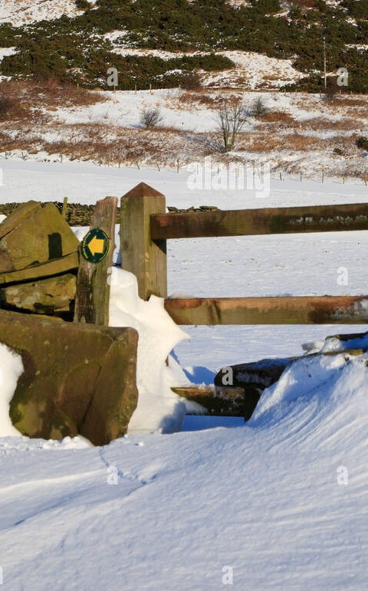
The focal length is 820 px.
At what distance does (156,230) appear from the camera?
566 centimetres

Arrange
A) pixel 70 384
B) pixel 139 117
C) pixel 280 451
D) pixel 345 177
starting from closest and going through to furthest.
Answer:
pixel 280 451 < pixel 70 384 < pixel 345 177 < pixel 139 117

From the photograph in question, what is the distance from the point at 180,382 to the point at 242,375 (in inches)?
22.6

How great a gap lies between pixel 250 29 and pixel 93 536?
4756cm

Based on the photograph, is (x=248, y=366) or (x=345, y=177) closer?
(x=248, y=366)

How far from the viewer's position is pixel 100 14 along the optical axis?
163 ft

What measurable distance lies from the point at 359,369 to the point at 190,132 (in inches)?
1142

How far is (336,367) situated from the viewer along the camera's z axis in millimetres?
4178

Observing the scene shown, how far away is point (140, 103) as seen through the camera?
35582 mm

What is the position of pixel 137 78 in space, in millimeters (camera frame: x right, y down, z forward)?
(-2350, -10873, 40519)

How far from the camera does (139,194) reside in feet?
18.4

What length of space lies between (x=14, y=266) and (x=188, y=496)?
266 cm

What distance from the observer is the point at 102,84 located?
39136 millimetres

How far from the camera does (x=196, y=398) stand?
17.2ft

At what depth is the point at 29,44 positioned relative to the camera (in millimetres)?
45723

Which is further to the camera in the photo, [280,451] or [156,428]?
[156,428]

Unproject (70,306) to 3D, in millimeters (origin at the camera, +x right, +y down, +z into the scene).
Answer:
(-761, 67, 5584)

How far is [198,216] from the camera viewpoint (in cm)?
538

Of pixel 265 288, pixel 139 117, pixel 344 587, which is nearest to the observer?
pixel 344 587

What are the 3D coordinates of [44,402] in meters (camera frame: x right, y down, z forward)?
(-0.80, 0.61, 4.88)

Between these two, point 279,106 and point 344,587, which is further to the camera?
point 279,106

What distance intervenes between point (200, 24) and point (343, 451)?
4763 centimetres

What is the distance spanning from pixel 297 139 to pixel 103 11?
81.1ft
